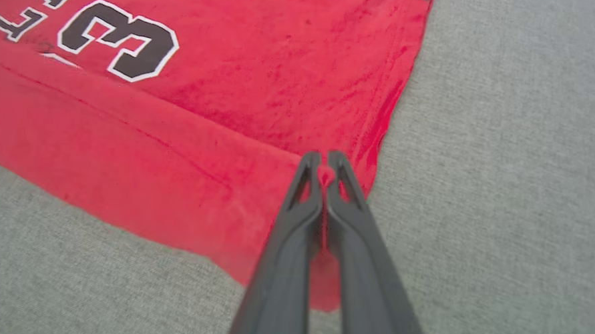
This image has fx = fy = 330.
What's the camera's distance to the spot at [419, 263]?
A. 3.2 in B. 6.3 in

B

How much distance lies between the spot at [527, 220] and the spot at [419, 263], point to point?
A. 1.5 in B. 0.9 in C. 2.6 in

C

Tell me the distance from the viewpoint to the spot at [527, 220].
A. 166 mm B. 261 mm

A

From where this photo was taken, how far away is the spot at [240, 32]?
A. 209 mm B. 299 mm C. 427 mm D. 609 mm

A

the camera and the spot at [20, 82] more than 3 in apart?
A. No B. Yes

B

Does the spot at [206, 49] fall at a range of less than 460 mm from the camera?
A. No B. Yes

B

